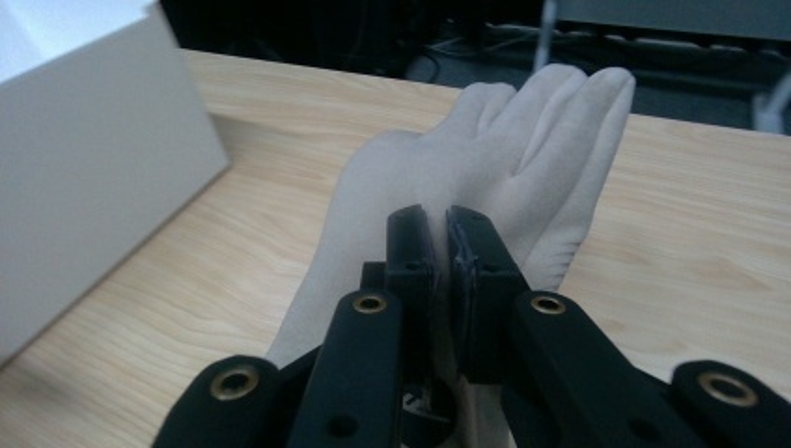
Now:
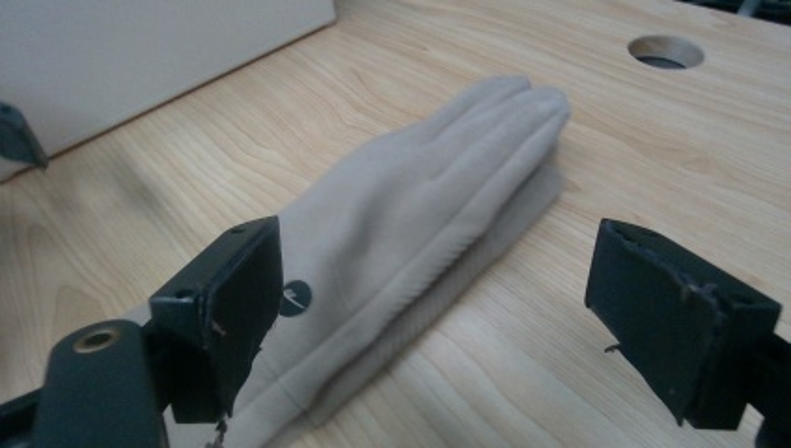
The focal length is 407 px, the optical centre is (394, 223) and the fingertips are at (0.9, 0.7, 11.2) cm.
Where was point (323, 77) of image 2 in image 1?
[238, 228]
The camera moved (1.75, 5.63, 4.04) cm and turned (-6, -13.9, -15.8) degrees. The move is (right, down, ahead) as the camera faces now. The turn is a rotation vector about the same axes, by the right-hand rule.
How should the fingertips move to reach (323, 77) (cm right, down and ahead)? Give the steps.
Same point in image 1: (238, 228)
Lens distortion: small
Without the rotation = (238, 228) rotated by (6, 13.9, 15.8) degrees = (352, 159)
Parallax in y = 159 − 77 = 82 px
Pixels from centre = 159 − 223 = -64 px
Depth = (focal length × move down − pixels from centre × move ahead) ÷ parallax = (407 × 5.63 − (-64) × 4.04) ÷ 82 = (2291.41 − (-258.56)) ÷ 82 = 2549.97 ÷ 82 = 31.1 cm
Right of the camera = (x − centre x) × depth ÷ focal length = (323 − 394) × 31.1 ÷ 407 = -5.4 cm
Down from the camera = (y − centre y) × depth ÷ focal length = (77 − 223) × 31.1 ÷ 407 = -11.2 cm
Offset = (right, down, depth) − fingertips = (-5.4, -11.2, 31.1) − (0.9, 0.7, 11.2) = (-6.3, -11.9, 19.9) cm
Would closing now pinch that exact spot? no
